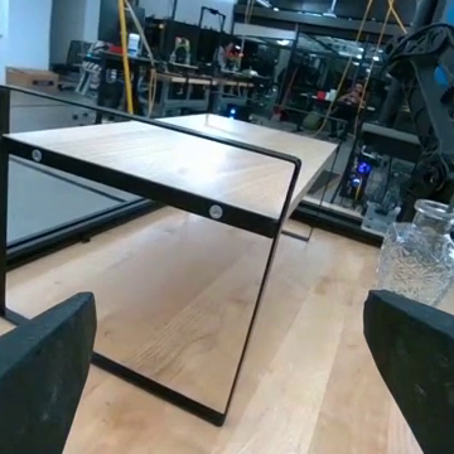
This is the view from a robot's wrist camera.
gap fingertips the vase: 0.34 m.
